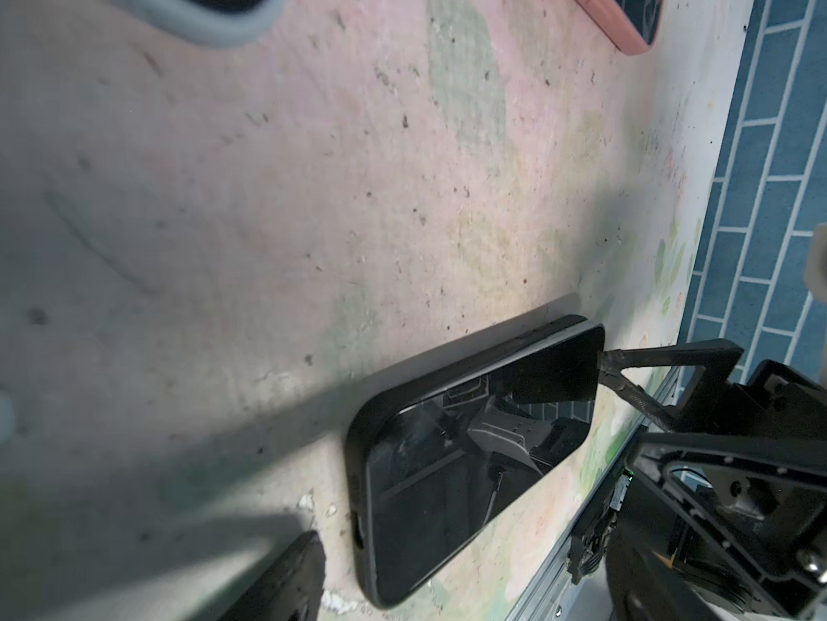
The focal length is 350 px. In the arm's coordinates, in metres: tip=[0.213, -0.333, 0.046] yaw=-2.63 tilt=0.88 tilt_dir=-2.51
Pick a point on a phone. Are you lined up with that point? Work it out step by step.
Phone: at (460, 437)
Going straight down, the gripper lands at: (397, 497)
Gap right in the image ~ 0.028 m
Gap up in the image ~ 0.006 m
Image right, in the arm's axes = (cos(yaw), sin(yaw)) = (cos(-2.63), sin(-2.63)) = (-0.872, -0.490)
Image up, in the arm's axes = (-sin(yaw), cos(yaw)) = (0.490, -0.872)
Move = gap right * image right + gap up * image up = 0.028 * (-0.872, -0.490) + 0.006 * (0.490, -0.872) = (-0.021, -0.019) m
Goal = tip + move = (0.213, -0.333) + (-0.021, -0.019) = (0.192, -0.352) m
Length of the move = sqrt((-0.021)**2 + (-0.019)**2) = 0.028 m
Lined up (within 0.02 m)? 0.028 >= 0.02, so no
